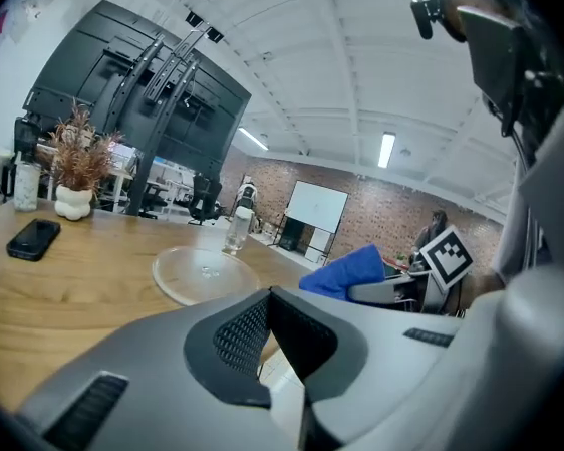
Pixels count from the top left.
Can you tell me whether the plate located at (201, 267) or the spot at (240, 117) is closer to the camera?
Should be the plate located at (201, 267).
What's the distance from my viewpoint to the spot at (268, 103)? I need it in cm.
Maybe 220.5 cm.
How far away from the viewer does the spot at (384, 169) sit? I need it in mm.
Estimated at 3098 mm.
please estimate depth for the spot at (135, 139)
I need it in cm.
Looks like 44.0 cm.
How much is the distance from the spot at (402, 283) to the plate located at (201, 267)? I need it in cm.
It comes to 39.3 cm.
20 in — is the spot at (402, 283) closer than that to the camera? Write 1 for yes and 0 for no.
1
